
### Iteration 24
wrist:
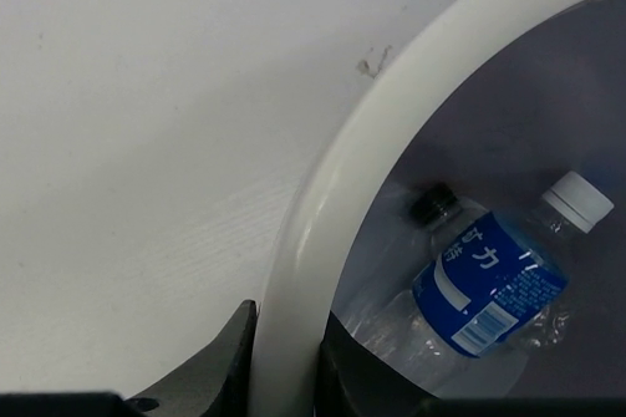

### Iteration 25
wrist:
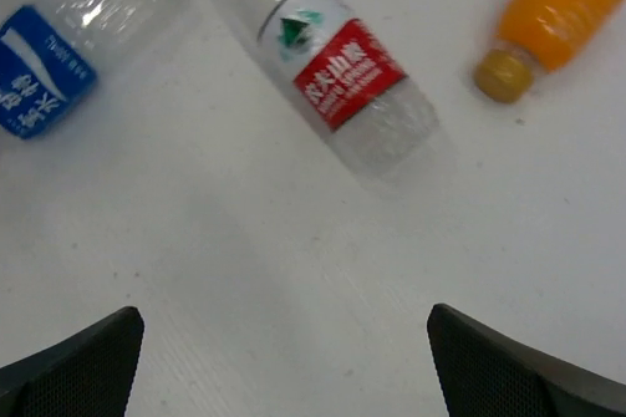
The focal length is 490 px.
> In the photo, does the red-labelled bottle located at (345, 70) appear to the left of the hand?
No.
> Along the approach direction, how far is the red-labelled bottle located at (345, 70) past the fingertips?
19.8cm.
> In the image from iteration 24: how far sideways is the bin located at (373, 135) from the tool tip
Right by 1.9cm.
